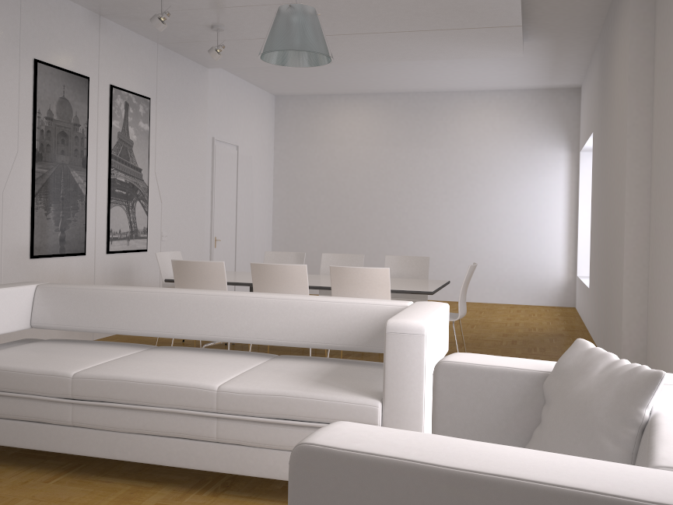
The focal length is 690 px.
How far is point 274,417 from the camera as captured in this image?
3.05 meters

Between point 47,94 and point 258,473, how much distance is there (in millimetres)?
4625

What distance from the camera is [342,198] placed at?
39.2 ft

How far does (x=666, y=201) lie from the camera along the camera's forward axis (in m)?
4.66

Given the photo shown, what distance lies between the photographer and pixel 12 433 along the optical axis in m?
3.44

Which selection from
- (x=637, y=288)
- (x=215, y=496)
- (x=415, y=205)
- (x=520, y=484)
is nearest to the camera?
(x=520, y=484)

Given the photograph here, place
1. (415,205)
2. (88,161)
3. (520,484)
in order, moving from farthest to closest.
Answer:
(415,205) → (88,161) → (520,484)

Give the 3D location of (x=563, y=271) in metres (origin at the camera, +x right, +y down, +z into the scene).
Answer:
(3.64, 0.30, 10.99)

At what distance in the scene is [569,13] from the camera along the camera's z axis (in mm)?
7068

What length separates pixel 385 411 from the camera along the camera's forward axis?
2.92m

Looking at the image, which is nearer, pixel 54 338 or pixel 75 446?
pixel 75 446

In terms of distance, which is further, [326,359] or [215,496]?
[326,359]

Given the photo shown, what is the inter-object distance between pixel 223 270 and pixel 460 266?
654cm

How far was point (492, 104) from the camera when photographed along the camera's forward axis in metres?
11.2

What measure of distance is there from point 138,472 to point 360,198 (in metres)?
8.74

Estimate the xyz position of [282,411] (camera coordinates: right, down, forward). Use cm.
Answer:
(-23, 69, 303)

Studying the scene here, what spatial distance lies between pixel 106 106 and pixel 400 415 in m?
5.50

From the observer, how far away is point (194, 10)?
6.76m

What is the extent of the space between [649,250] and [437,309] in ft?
9.15

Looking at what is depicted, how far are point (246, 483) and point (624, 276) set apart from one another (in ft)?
11.5

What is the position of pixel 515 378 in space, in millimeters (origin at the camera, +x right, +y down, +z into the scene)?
(532, 374, 2055)

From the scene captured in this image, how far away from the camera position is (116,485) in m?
3.31

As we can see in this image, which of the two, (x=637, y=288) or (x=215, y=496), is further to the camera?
(x=637, y=288)
